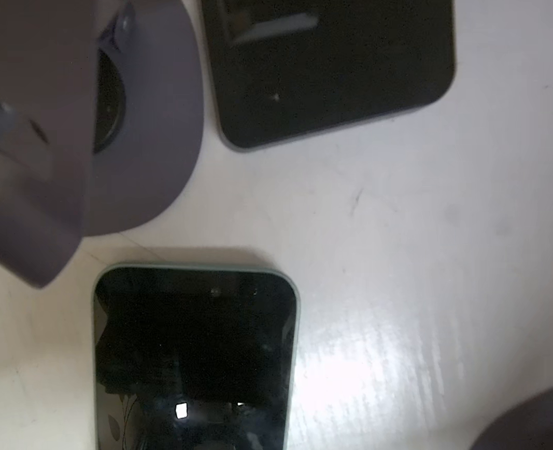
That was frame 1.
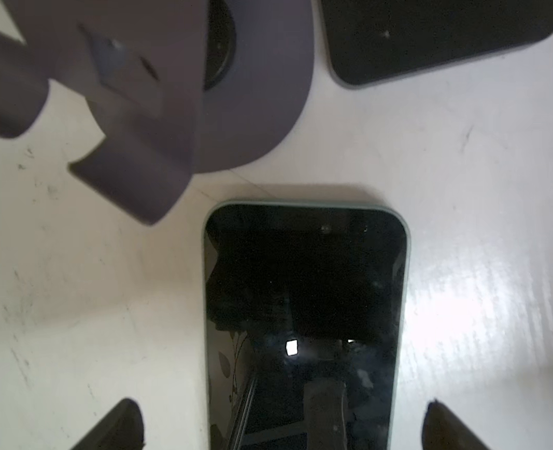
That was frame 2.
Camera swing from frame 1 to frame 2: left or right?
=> Left.
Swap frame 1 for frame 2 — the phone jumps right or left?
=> Right.
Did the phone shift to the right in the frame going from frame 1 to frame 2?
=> Yes.
